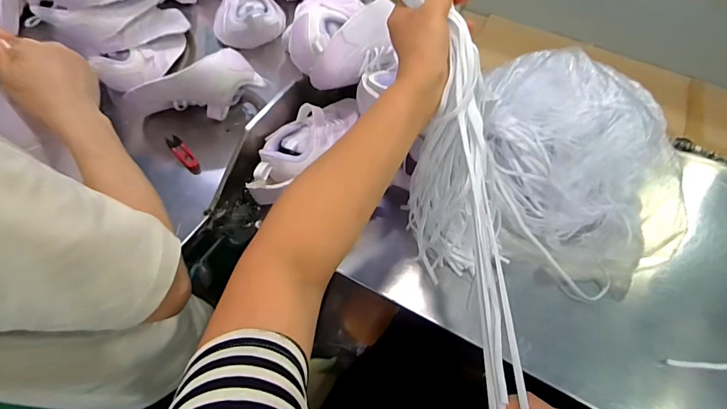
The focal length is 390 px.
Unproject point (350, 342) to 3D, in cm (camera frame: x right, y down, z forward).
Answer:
(-4.0, 41.7, 116.9)

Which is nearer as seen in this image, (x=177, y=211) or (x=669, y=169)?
(x=669, y=169)

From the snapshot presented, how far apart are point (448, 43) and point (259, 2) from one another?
600 mm

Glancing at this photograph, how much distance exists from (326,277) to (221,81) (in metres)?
0.454

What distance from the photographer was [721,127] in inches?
28.76

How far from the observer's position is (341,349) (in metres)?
1.143

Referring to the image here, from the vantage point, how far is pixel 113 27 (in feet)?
2.219

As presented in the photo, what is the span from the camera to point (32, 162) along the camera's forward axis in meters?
0.268

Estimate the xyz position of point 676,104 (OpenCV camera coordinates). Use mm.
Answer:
(614, -196, 757)

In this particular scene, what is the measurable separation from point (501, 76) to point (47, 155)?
61.2 centimetres

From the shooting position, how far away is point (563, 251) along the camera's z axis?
56.2cm

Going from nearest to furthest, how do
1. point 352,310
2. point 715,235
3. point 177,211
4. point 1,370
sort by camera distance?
point 1,370 < point 715,235 < point 177,211 < point 352,310

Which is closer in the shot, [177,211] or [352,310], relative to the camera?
[177,211]

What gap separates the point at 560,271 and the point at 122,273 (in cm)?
52.3

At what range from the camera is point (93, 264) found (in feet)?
0.933

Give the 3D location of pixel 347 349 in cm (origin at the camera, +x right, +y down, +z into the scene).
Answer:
(-4.7, 43.2, 115.3)

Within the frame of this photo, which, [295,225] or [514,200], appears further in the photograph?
[514,200]

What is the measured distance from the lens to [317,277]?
0.332 meters

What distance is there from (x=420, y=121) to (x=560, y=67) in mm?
305

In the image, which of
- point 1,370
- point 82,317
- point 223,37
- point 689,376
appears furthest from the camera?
point 223,37

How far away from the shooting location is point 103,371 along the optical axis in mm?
456

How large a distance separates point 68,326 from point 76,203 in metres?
0.098

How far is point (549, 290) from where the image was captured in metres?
0.536
